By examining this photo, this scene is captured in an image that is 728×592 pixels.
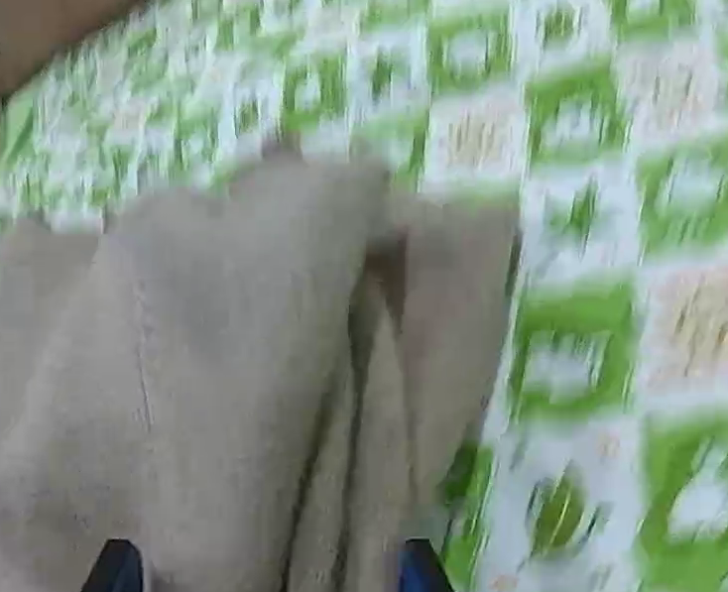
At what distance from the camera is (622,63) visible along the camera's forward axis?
7.84 inches

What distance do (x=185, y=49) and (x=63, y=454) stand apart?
1.033 feet

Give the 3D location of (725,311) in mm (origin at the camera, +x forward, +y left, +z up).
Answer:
(138, -94, 0)

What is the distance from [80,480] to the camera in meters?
0.139

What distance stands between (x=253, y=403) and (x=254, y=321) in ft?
0.070

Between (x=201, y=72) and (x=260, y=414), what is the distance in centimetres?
27.9

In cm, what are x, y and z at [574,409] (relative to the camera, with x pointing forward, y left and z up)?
(15.3, -5.6, -2.8)

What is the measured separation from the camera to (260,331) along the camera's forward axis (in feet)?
0.468

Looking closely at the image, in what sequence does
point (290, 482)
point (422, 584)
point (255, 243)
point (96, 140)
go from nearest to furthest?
point (422, 584) → point (290, 482) → point (255, 243) → point (96, 140)

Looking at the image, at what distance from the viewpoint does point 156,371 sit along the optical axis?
0.144m

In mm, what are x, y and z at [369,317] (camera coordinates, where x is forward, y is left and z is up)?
(157, -1, -6)

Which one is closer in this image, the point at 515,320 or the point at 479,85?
the point at 515,320

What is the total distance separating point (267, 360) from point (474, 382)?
0.059 metres

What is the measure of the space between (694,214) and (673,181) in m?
0.014

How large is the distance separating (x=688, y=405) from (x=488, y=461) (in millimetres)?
56

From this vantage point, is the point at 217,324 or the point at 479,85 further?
the point at 479,85

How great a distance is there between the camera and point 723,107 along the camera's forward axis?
6.61 inches

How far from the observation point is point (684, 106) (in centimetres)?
17.8

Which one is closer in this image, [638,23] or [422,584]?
[422,584]

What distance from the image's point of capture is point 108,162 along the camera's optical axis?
14.26 inches

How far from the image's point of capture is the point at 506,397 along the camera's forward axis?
0.168 meters

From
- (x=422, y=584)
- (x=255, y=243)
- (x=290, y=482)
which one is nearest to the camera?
(x=422, y=584)

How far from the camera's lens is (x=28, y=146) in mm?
472
